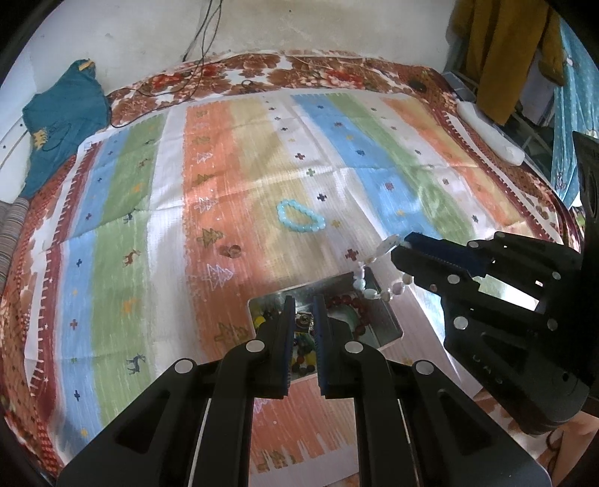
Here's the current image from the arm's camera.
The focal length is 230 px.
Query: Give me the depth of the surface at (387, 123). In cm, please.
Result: 57.6
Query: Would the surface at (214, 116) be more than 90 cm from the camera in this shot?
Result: No
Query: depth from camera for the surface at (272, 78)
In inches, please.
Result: 25.4
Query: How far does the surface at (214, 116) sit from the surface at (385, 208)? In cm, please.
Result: 47.7
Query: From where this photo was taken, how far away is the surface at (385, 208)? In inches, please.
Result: 15.2
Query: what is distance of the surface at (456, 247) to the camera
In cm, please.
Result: 11.8
